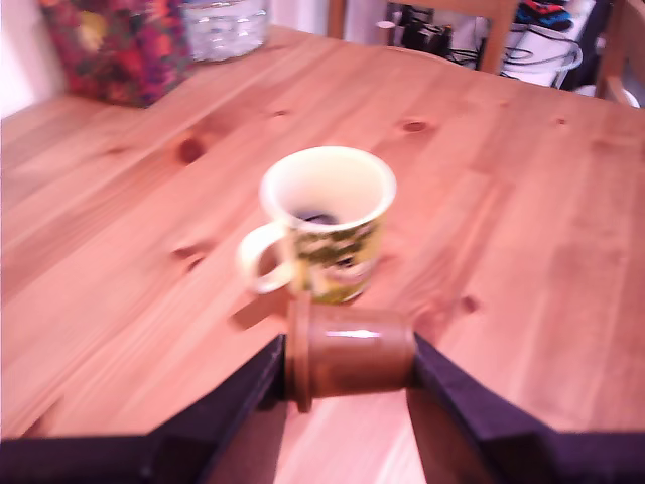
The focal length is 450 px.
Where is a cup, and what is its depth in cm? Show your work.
Location: (339, 186)
Opposite edges: (297, 293), (337, 147)
Size in pixels = √((337 − 297)² + (293 − 147)²) = 151 px
Real size ≈ 10.6 cm
Depth = focal length × real size / size in pixels = 450 × 10.6 / 151 = 31.6 cm
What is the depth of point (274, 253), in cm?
30.3
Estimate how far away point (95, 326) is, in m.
0.312
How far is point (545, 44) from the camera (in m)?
1.323
